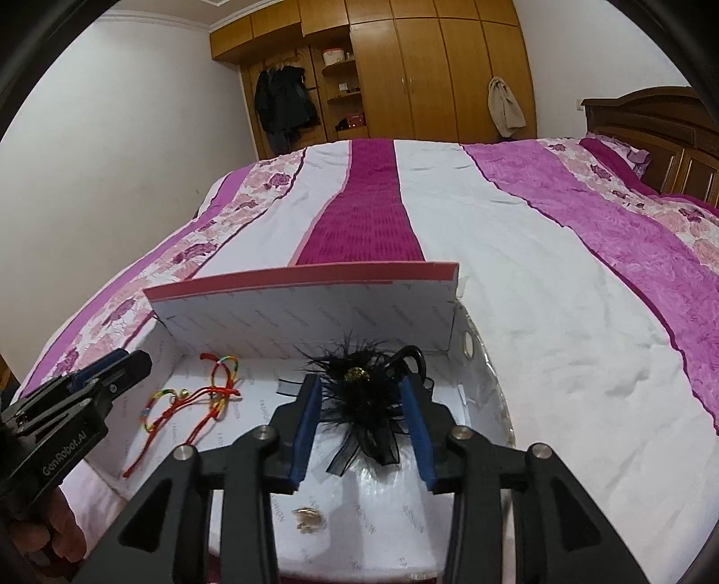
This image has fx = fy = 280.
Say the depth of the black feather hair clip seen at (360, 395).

~147 mm

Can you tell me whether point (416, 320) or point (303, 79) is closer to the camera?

Point (416, 320)

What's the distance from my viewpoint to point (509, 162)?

~763 mm

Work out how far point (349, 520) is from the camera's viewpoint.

~117 mm

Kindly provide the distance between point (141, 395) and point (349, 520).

~208 mm

